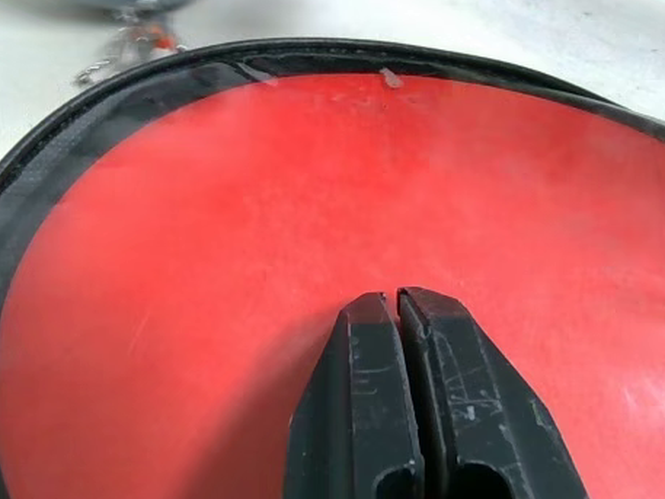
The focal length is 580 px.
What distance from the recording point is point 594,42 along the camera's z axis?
0.202 m

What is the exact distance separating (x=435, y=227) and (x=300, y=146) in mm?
35

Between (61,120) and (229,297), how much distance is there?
5.5 cm

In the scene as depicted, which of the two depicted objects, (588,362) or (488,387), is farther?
(588,362)

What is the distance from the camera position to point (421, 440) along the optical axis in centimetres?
6.6

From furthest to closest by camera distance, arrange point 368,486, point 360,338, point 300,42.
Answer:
point 300,42
point 360,338
point 368,486

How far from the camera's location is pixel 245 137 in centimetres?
12.9

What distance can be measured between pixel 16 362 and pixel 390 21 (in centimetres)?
16.0

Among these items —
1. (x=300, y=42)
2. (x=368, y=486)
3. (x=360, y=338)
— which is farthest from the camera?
(x=300, y=42)

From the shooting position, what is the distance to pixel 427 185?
12.8 cm

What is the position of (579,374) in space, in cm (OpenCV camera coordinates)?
(4.5, 2.3, 10.4)

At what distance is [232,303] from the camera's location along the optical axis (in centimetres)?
10.6

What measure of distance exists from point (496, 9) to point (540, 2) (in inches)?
0.78

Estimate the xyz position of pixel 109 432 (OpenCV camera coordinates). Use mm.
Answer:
(-35, 29, 89)

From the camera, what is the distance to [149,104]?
0.428ft

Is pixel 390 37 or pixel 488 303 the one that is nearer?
pixel 488 303

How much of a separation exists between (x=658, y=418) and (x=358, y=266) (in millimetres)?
60

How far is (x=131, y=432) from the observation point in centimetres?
9.0

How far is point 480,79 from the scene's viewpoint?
5.97 inches

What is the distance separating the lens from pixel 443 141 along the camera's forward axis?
13.6cm

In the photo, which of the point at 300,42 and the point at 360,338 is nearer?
the point at 360,338

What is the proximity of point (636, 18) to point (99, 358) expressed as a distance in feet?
0.728

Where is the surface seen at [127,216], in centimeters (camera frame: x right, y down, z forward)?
(-4.0, -0.7, 11.4)
